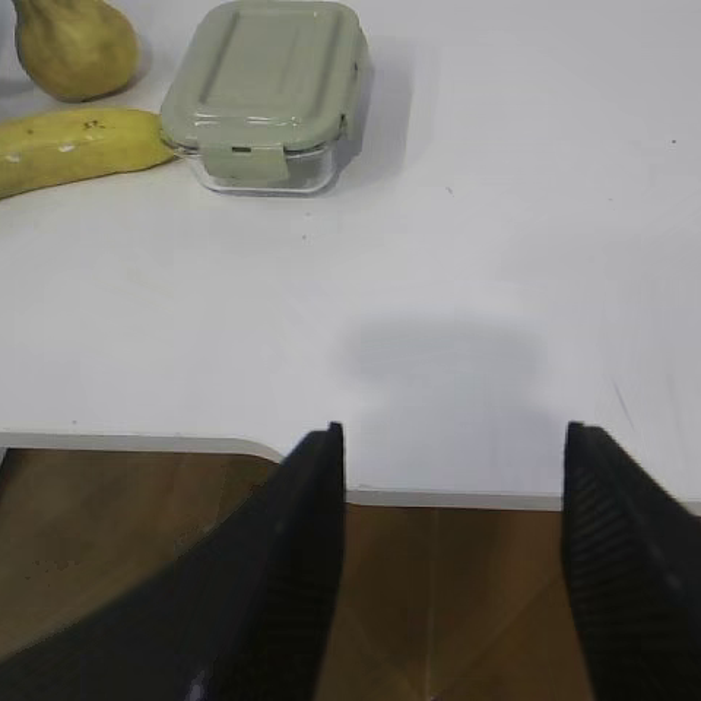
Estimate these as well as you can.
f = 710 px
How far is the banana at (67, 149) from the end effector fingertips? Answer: 40.1cm
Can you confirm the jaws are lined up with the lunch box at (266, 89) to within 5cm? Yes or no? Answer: no
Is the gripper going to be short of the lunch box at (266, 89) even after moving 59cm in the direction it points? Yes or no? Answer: no
